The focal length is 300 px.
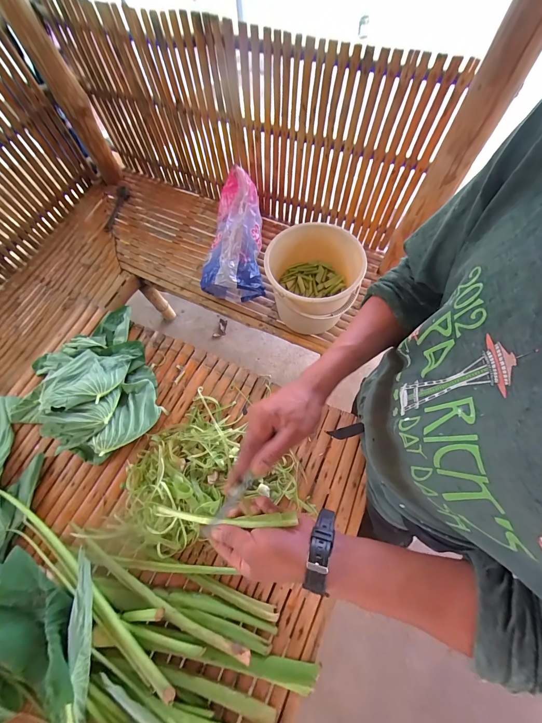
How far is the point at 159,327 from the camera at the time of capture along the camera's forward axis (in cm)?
180.5

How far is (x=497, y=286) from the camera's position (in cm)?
22.2

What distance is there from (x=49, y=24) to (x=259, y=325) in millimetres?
1290

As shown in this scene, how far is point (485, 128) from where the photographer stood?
0.69m

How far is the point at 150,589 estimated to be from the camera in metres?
0.55

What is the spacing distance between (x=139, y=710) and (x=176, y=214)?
1.59 m

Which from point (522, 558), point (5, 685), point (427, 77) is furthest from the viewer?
point (427, 77)

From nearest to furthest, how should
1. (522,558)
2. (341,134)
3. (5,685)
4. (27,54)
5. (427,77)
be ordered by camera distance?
(522,558)
(5,685)
(427,77)
(341,134)
(27,54)

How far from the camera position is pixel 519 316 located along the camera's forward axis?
0.670 ft

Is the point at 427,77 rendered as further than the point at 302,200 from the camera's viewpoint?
No

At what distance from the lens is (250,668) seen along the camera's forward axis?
0.51 m

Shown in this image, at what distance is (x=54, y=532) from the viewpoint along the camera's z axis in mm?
601

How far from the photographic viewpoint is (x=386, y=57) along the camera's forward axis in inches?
30.39

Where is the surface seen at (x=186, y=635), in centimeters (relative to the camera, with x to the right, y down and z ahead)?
(-15.0, 48.7, 52.5)

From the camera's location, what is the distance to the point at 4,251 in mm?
1234

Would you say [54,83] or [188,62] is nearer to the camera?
[188,62]

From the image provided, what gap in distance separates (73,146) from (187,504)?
5.333 feet

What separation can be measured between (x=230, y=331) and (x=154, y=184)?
826mm

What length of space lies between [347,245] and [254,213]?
14.95 inches

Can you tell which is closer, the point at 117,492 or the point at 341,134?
the point at 117,492

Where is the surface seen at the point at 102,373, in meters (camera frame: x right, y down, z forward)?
(-0.383, 0.028, 0.671)

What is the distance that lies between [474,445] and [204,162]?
156.0 cm

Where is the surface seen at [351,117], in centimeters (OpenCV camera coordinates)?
(24.8, -75.4, 91.3)
